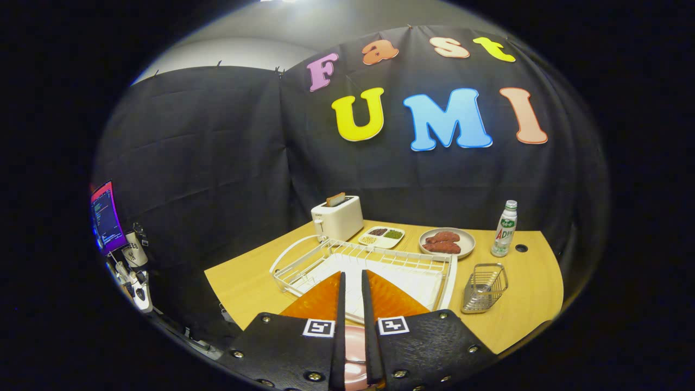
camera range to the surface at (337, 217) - 25 inches
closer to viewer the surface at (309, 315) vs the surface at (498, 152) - The surface at (309, 315)
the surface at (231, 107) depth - 30 inches
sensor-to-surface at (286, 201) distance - 47 inches
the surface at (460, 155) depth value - 24 inches
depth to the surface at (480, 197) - 23 inches
